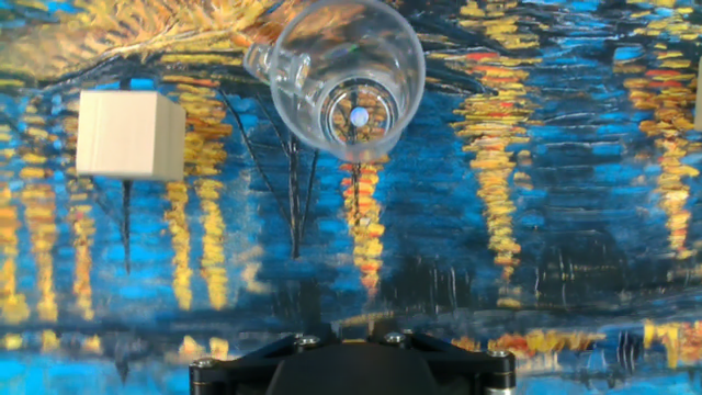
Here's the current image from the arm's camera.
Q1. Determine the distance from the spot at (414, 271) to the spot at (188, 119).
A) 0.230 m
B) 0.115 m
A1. A)

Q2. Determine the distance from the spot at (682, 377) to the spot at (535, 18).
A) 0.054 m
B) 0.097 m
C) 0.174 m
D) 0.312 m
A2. D)

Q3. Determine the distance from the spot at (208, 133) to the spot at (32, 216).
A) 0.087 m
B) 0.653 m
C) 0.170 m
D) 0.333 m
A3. C)

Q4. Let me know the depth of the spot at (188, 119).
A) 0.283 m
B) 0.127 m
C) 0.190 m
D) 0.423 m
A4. D)

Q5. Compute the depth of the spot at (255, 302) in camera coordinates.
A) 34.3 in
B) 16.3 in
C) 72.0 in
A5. B)

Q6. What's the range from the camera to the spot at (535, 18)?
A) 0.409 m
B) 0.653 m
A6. A)

